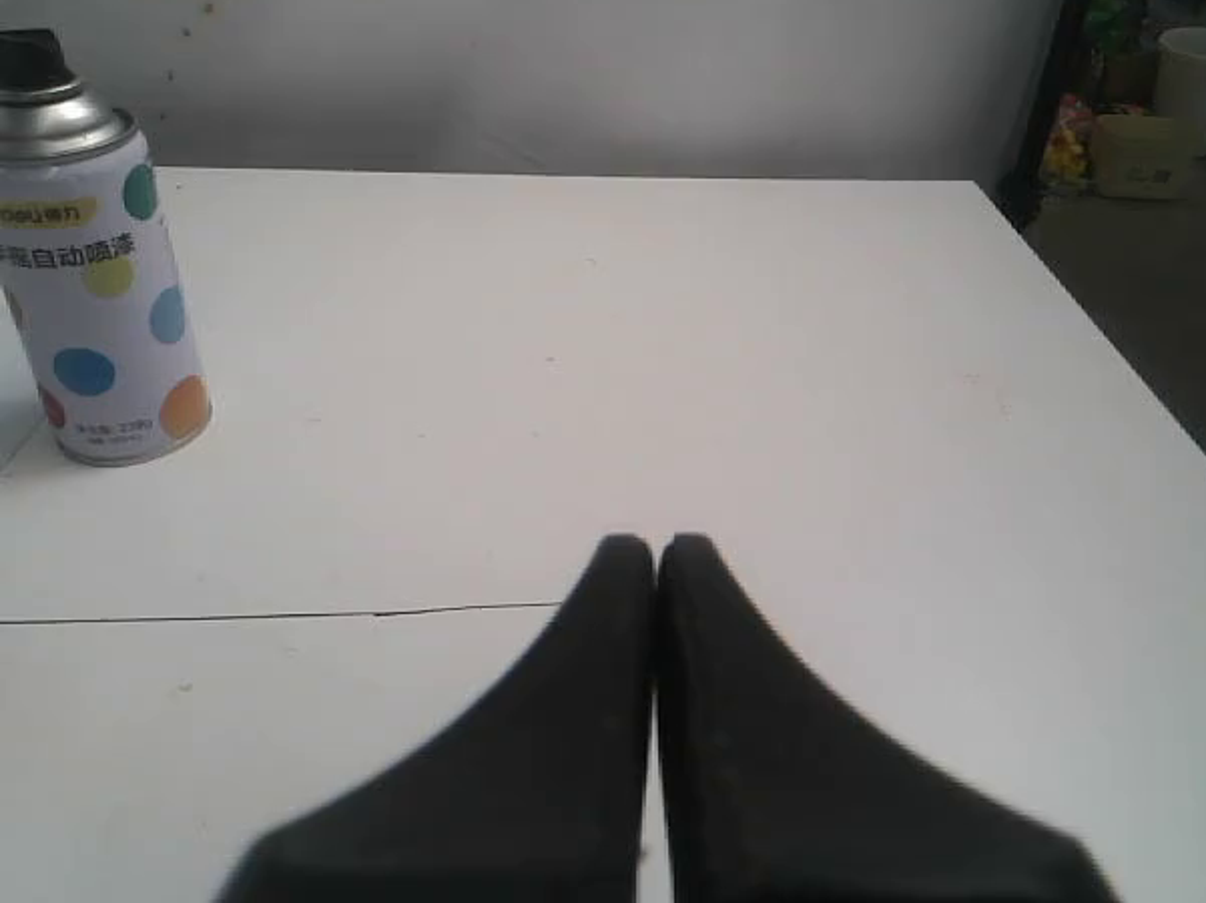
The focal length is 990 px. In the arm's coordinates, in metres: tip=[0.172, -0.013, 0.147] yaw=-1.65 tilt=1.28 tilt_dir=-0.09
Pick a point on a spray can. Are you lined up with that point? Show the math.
Spray can: at (97, 281)
Spot straight below the gripper: below the image
Error right in the image: about -0.191 m
Error up in the image: about 0.236 m
Image right, in the arm's axes = (cos(yaw), sin(yaw)) = (cos(-1.65), sin(-1.65)) = (-0.079, -0.997)
Image up, in the arm's axes = (-sin(yaw), cos(yaw)) = (0.997, -0.079)
Move = error right * image right + error up * image up = -0.191 * (-0.079, -0.997) + 0.236 * (0.997, -0.079) = (0.250, 0.172) m
New position = tip + move = (0.172, -0.013) + (0.250, 0.172) = (0.422, 0.159) m
Length of the move = sqrt(0.250^2 + 0.172^2) = 0.303 m
Lined up (within 0.02 m)? 0.303 >= 0.02, so no
